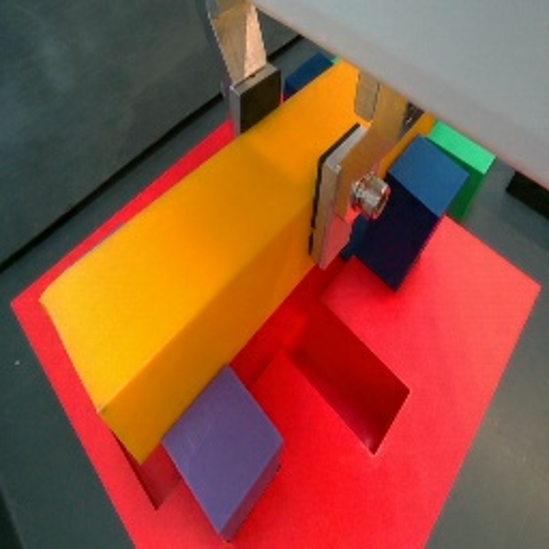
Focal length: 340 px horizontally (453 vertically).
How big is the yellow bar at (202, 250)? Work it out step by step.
Real size ≈ 14.1 cm
Opposite edges: (85, 385), (354, 76)
Size in pixels = √((354 − 85)² + (385 − 76)²) = 410 px
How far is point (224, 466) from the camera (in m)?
0.11
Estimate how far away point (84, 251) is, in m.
0.22
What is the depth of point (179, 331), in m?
0.09
